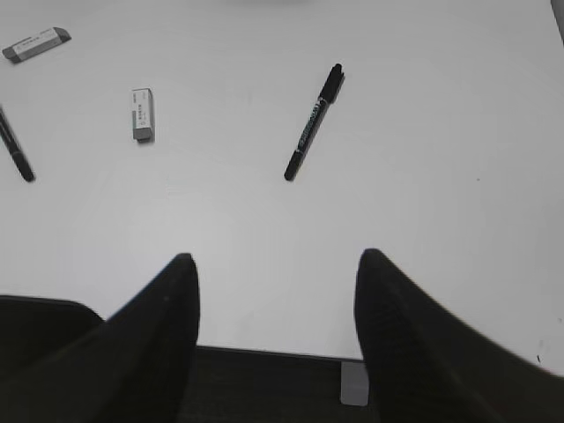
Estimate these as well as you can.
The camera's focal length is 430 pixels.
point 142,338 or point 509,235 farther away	Point 509,235.
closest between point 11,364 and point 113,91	Point 11,364.
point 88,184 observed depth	0.37 m.
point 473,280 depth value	0.33 m.
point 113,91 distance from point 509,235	0.37 m.
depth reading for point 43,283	0.33 m.
